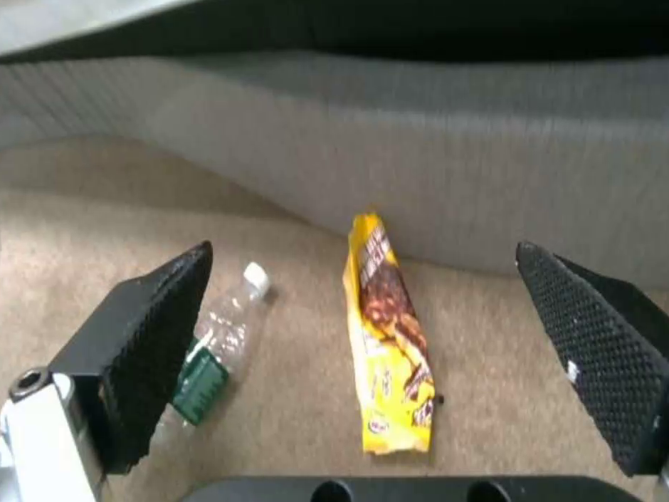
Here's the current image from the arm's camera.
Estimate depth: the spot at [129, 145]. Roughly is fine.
0.65 m

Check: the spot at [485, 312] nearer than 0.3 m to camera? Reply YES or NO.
NO

